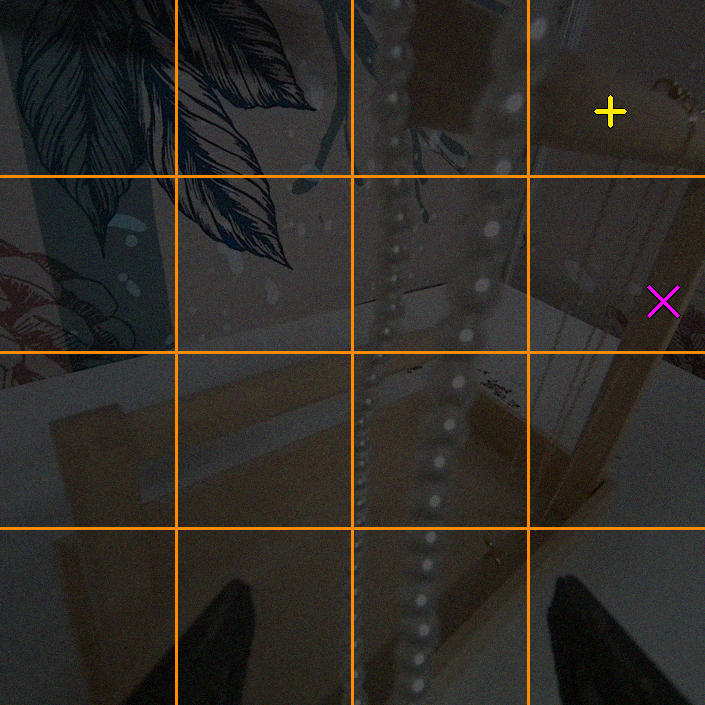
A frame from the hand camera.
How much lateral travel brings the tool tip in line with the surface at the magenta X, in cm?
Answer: 15.0 cm right.
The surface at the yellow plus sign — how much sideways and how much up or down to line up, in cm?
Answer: 4.8 cm right, 8.8 cm up.
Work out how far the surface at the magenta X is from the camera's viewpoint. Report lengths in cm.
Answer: 24.9 cm.
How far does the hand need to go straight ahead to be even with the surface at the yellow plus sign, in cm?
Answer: 5.0 cm.
